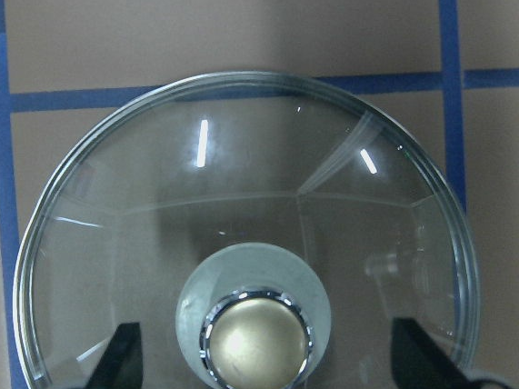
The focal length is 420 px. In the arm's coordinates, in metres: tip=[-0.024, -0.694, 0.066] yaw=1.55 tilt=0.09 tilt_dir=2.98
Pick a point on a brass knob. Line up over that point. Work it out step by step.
Brass knob: pixel (255, 347)
Where the gripper would land: (263, 332)
Offset right in the image ≈ -0.003 m
Offset up in the image ≈ -0.005 m
Image right, in the arm's axes = (cos(yaw), sin(yaw)) = (cos(1.55), sin(1.55)) = (0.021, 1.000)
Image up, in the arm's axes = (-sin(yaw), cos(yaw)) = (-1.000, 0.021)
Move = offset right * image right + offset up * image up = -0.003 * (0.021, 1.000) + (-0.005) * (-1.000, 0.021) = (0.005, -0.003) m
New position = tip + move = (-0.024, -0.694) + (0.005, -0.003) = (-0.019, -0.697) m
Length of the move = sqrt(0.005^2 + (-0.003)^2) = 0.006 m
Lined up before the move (within 0.02 m)? 0.006 < 0.02, so yes
